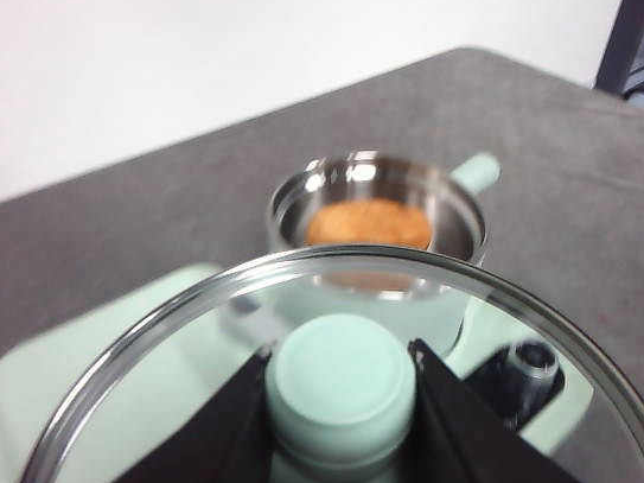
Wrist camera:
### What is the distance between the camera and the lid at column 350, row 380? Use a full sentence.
The camera sees the lid at column 350, row 380 at a depth of 95 millimetres.

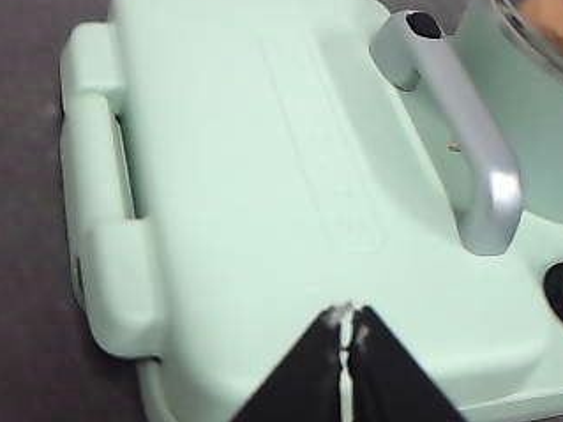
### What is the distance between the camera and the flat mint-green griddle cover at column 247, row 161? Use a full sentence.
The camera sees the flat mint-green griddle cover at column 247, row 161 at a depth of 355 millimetres.

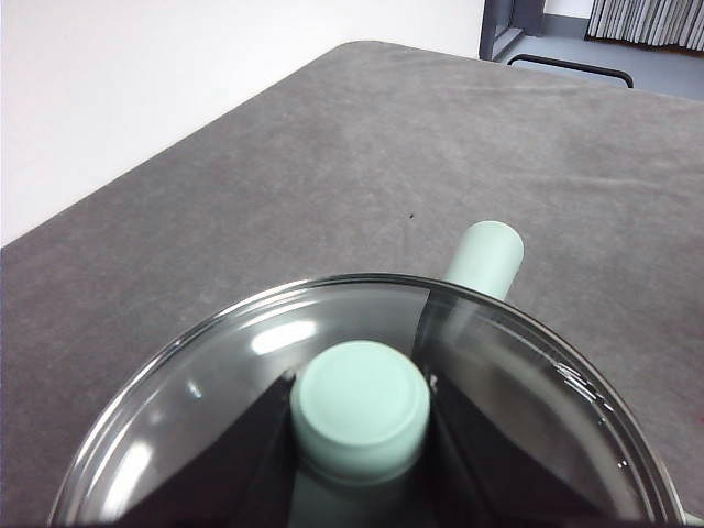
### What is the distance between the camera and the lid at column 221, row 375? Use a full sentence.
The camera sees the lid at column 221, row 375 at a depth of 170 millimetres.

